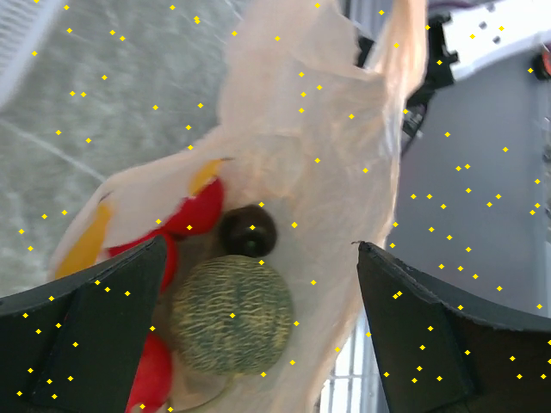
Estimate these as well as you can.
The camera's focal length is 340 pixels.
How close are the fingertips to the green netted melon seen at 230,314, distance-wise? 5.9 inches.
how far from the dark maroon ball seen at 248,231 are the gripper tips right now 8.1 inches.
